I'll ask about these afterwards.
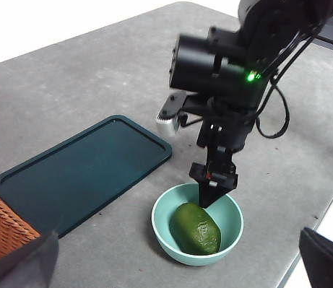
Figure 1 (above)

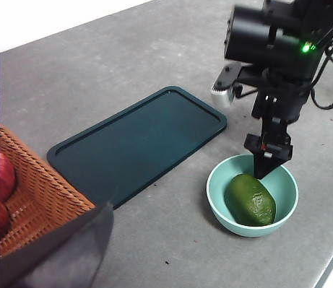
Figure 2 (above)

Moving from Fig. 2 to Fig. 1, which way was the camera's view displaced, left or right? Right
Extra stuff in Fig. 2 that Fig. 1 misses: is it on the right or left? Left
